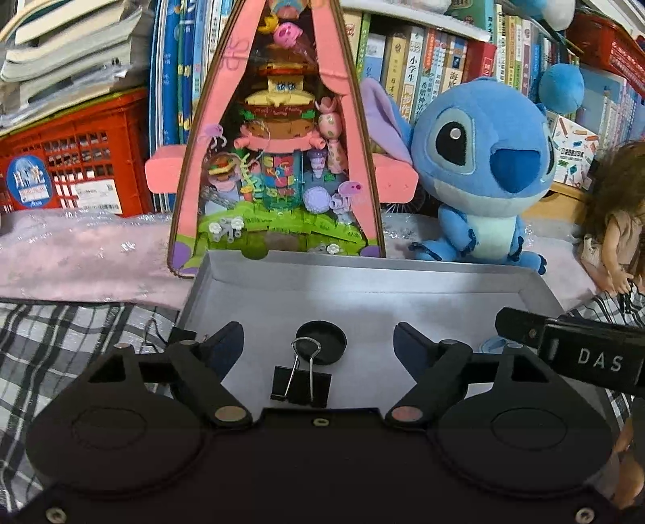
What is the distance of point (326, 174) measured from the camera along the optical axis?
0.208 meters

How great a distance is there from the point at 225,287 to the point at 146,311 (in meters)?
0.064

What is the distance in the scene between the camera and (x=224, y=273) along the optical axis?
0.729ft

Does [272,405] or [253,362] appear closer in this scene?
[272,405]

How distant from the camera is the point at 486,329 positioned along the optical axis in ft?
0.703

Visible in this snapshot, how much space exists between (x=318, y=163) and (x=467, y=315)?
0.170 m

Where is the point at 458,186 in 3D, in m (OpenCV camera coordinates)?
(0.110, -0.054, 0.218)

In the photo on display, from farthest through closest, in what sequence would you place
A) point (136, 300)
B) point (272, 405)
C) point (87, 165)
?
point (87, 165)
point (136, 300)
point (272, 405)

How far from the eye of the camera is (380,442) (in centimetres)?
5.1

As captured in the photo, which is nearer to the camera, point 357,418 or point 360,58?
point 357,418

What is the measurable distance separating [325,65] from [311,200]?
0.097m

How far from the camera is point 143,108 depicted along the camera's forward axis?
235 millimetres

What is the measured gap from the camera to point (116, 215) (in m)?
0.275

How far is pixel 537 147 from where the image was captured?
0.178 metres

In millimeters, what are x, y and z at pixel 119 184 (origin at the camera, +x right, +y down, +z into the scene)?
(-211, -73, 259)

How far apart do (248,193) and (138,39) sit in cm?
18.7

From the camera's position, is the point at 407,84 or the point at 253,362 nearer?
the point at 253,362

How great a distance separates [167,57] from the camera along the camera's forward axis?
0.210m

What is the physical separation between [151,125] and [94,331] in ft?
0.664

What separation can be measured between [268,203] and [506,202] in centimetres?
19.2

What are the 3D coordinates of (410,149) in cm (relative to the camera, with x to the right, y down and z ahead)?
(7.9, -9.2, 24.7)

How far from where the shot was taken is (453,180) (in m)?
0.219

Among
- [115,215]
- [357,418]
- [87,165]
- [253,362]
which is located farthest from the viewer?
[115,215]
